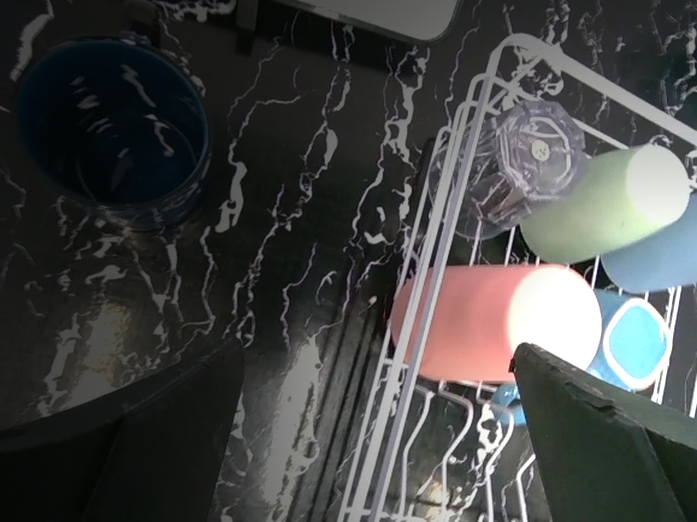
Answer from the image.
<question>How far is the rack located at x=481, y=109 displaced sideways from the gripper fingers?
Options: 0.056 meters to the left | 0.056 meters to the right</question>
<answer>0.056 meters to the right</answer>
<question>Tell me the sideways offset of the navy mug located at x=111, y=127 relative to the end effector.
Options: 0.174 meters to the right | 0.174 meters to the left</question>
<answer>0.174 meters to the left</answer>
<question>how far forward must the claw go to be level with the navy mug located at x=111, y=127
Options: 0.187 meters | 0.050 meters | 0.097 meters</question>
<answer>0.187 meters</answer>
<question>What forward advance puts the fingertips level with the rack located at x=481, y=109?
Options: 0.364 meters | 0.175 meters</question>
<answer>0.175 meters</answer>
